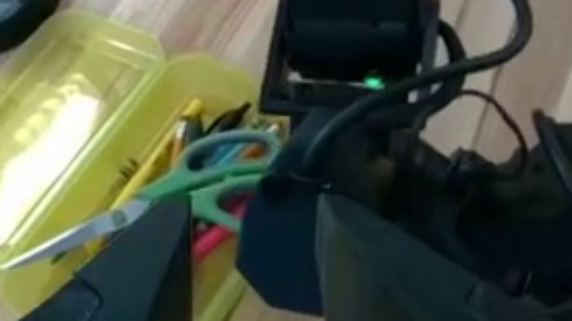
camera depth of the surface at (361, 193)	0.27 m.
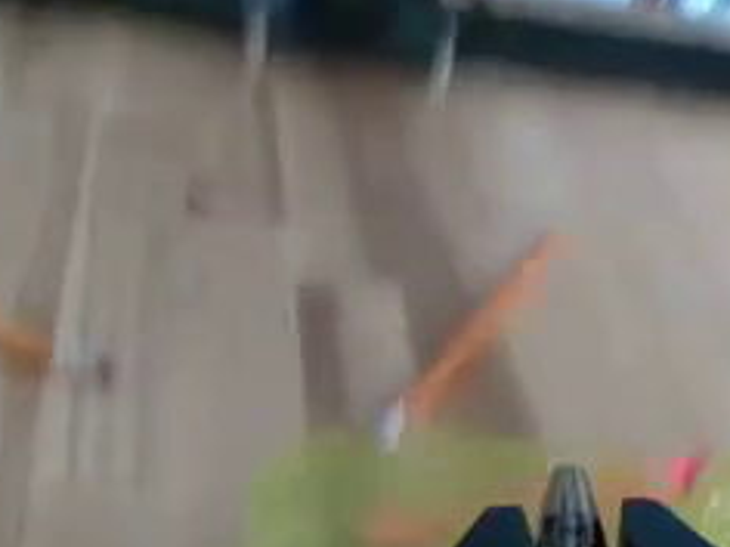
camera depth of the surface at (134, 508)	0.31 m.
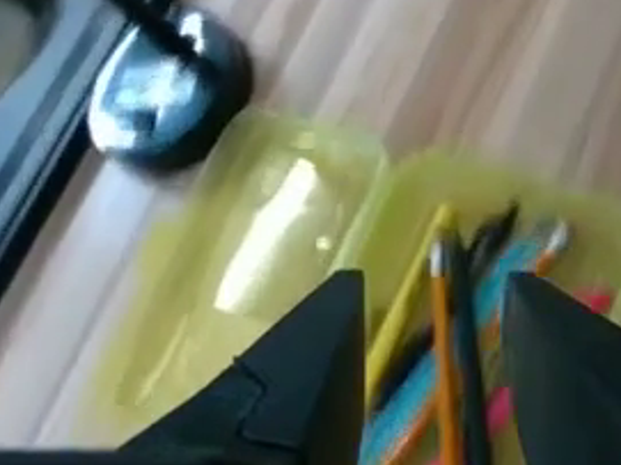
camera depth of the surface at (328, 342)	0.08 m.
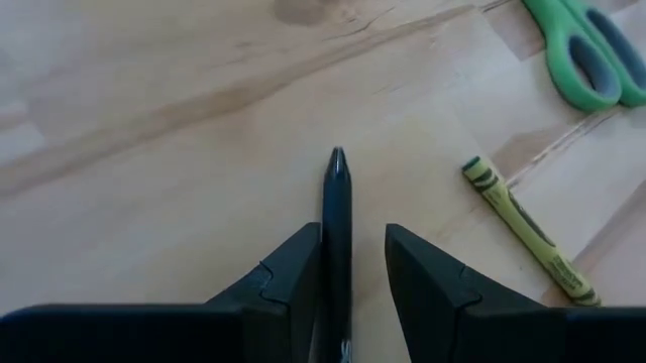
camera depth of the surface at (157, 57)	0.11 m.
